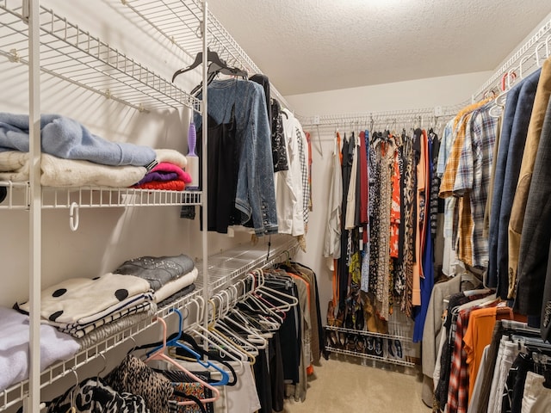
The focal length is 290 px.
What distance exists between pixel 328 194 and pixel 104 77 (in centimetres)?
196

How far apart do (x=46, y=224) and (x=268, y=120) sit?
90 centimetres

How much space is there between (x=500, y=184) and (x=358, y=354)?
189 centimetres

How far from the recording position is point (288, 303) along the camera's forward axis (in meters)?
1.60

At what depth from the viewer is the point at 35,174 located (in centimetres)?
55

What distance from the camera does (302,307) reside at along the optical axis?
1834 millimetres

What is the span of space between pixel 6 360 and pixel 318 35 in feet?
6.45

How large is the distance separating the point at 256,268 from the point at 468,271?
1396 mm

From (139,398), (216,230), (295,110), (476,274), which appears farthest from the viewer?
(295,110)

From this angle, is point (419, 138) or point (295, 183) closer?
point (295, 183)

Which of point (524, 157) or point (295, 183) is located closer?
point (524, 157)

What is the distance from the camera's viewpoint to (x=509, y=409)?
100 centimetres

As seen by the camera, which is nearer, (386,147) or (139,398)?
(139,398)

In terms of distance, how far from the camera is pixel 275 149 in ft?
4.82

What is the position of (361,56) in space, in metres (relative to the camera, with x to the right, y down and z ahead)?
(0.60, -1.05, 2.01)

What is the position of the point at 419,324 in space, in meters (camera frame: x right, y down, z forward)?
(1.07, 0.88, 2.12)

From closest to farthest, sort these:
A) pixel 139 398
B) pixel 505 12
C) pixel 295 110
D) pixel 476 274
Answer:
pixel 139 398 → pixel 505 12 → pixel 476 274 → pixel 295 110

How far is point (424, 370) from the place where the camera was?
6.14 ft

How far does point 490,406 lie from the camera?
42.4 inches

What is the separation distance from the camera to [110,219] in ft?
3.54

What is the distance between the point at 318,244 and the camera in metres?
2.70

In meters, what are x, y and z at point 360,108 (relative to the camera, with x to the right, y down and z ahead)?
(0.75, -0.86, 2.52)

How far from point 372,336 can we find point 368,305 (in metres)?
0.30
